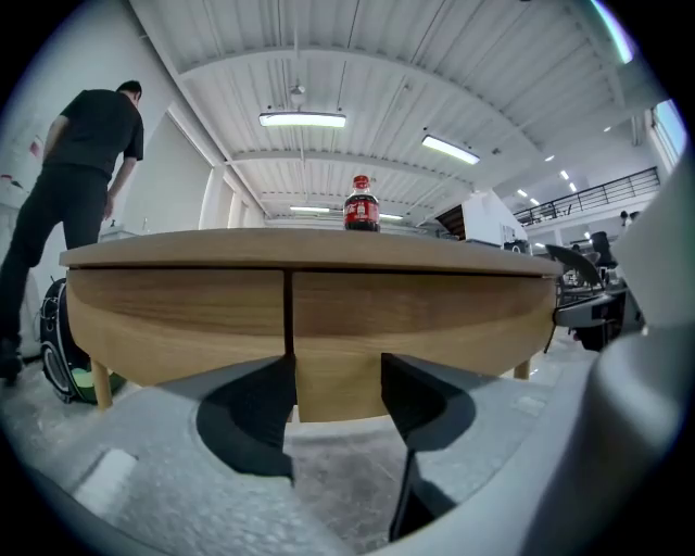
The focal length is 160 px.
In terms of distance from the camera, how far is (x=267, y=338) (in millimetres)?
92

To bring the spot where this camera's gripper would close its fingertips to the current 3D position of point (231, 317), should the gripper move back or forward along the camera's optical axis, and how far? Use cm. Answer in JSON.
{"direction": "back", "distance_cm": 2.4}

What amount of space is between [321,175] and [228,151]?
2172 millimetres

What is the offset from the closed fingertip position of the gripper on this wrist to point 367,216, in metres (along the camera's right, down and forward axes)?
(0.028, -0.142, 0.127)

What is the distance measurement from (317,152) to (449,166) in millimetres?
2891

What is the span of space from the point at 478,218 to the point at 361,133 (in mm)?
3563

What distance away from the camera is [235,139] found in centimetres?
219.4

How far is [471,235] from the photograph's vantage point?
376.2cm

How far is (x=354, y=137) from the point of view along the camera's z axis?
7.968ft

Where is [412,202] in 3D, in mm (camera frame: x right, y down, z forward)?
(2261, -2435, 4939)

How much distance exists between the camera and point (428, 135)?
6.200 ft

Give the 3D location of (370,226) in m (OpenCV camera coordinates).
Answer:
(0.041, -0.075, 0.239)

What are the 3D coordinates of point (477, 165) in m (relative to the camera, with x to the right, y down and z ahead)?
(2.947, -2.441, 2.608)

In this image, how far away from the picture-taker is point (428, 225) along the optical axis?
230.86 inches

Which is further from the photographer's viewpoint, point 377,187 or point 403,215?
point 403,215

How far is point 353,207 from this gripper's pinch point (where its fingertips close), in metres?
0.206

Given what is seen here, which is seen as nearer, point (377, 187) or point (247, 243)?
point (247, 243)

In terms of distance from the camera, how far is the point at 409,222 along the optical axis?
5809mm

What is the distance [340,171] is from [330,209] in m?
1.759

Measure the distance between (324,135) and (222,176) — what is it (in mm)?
2189

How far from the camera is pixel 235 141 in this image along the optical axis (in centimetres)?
224.3

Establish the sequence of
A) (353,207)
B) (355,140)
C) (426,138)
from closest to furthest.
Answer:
1. (353,207)
2. (426,138)
3. (355,140)

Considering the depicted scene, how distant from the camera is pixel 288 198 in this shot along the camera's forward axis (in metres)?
4.516

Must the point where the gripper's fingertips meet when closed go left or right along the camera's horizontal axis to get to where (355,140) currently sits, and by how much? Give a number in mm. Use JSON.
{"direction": "right", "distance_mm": 209}

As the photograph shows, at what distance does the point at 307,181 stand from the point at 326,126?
1905mm

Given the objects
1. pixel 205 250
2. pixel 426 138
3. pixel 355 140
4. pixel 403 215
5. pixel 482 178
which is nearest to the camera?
pixel 205 250

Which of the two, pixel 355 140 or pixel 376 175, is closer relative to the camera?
pixel 355 140
